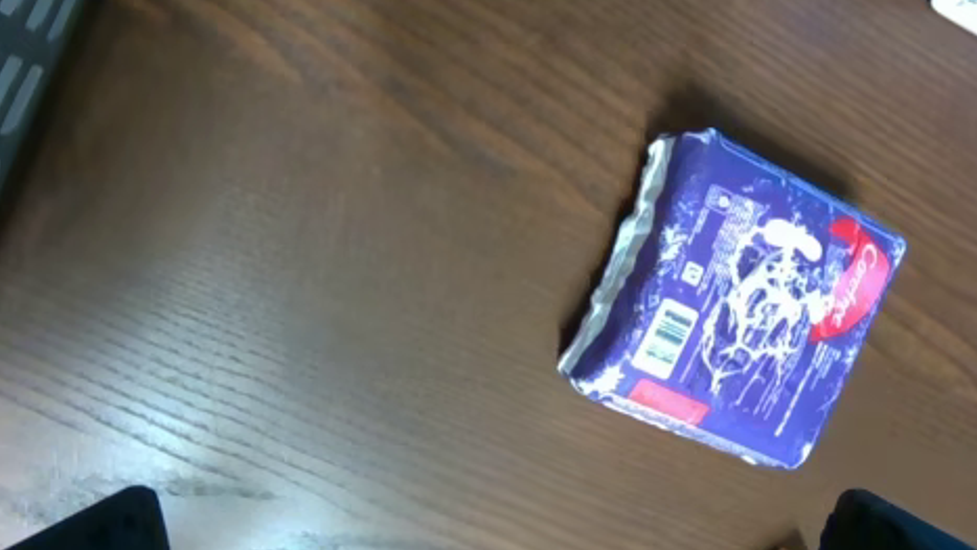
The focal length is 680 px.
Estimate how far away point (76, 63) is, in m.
0.28
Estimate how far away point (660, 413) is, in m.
0.30
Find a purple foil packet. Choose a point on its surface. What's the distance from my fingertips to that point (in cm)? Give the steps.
Where the fingertips would meet: at (482, 528), depth ≈ 9.5 cm
Purple foil packet: at (752, 266), depth ≈ 30.0 cm
Forward = object depth − fingertip depth = 30.0 − 9.5 = 20.5 cm
Right of the fingertips ≈ 11.7 cm
Down from the fingertips ≈ -4.3 cm
Distance = √(forward² + right² + down²) = √(20.5² + 11.7² + (-4.3)²) = 24.0 cm
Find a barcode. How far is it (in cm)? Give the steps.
Pixel: (664, 341)
Edges: (648, 373), (682, 306)
Size in the image = √((682 − 648)² + (373 − 306)²) = 75 px
Physical size ≈ 3.3 cm
Distance = focal length × physical size / size in the image = 680 × 3.3 / 75 = 29.9 cm
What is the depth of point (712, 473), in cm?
37.6
